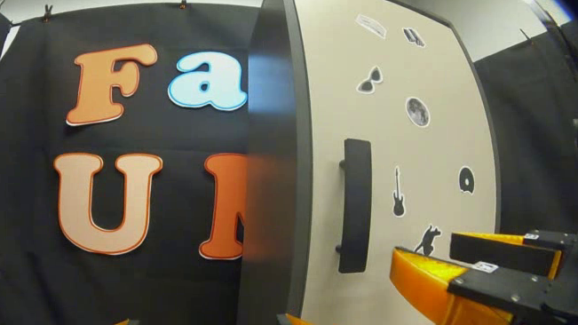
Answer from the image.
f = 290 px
### Let me know the depth of the point at column 75, row 110. [inches] Number only.
24.7

### Q: distance between the point at column 380, row 229 and the point at column 52, row 174? [inches] Number only.
31.6

### Depth of the point at column 256, row 222 from the viewer? [inches] Number only.
18.7

### Figure out whether the point at column 52, row 174 or the point at column 380, row 229 is nearer the camera.
point at column 380, row 229

### From the point at column 256, row 222, how far is the point at column 281, row 118? [inches] Number only.
8.6

### Need depth of the point at column 212, row 79 from the camera. [inches] Number only.
31.0

